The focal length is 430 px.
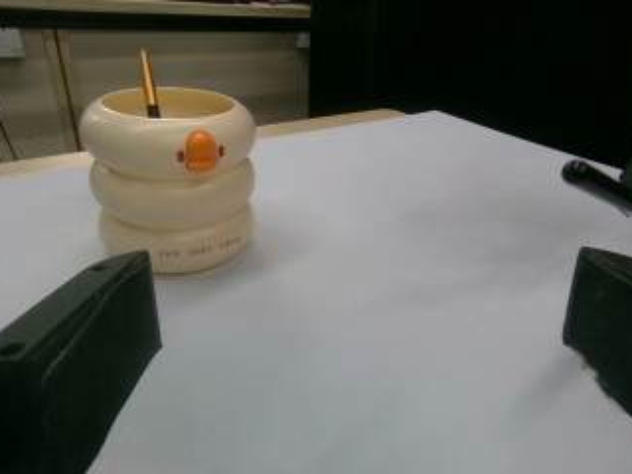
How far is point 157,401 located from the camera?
0.194m

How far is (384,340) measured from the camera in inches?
9.46

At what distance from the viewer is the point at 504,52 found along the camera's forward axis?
1.069m

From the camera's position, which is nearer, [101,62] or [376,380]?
[376,380]

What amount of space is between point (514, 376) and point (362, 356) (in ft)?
0.265

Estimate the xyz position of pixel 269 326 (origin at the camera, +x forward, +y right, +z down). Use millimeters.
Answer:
(242, -26, 51)

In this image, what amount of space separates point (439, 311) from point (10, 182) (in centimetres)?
36.4

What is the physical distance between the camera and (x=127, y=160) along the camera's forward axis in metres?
0.231

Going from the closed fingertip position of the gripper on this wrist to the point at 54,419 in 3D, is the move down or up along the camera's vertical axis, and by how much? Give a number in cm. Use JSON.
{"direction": "down", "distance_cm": 1.8}

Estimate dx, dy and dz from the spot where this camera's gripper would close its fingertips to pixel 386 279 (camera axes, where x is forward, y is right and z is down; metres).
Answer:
(0.177, 0.037, 0.021)

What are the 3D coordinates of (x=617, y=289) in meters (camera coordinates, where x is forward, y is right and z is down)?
(0.075, 0.053, 0.009)

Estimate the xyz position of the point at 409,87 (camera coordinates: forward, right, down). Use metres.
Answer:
(1.383, 0.304, -0.483)

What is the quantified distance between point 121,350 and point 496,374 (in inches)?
8.04

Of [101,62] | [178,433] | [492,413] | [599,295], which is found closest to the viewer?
[599,295]

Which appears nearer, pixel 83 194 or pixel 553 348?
pixel 553 348

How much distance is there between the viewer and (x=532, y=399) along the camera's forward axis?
0.212 meters

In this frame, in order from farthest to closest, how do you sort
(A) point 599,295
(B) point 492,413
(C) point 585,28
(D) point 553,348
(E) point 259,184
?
1. (C) point 585,28
2. (E) point 259,184
3. (D) point 553,348
4. (B) point 492,413
5. (A) point 599,295

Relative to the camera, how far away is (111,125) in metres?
0.230

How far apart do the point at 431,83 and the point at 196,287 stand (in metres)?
1.225

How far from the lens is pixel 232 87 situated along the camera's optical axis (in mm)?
1698

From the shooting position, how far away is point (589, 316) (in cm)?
8.1

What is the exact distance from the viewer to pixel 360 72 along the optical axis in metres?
1.517

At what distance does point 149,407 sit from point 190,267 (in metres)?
0.097

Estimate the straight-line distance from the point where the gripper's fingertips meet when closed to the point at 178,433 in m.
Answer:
0.123

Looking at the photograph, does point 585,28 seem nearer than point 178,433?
No

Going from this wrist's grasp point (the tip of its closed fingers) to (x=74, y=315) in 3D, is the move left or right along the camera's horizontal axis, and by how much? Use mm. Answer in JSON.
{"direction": "left", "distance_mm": 47}

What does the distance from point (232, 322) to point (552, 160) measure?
484 millimetres
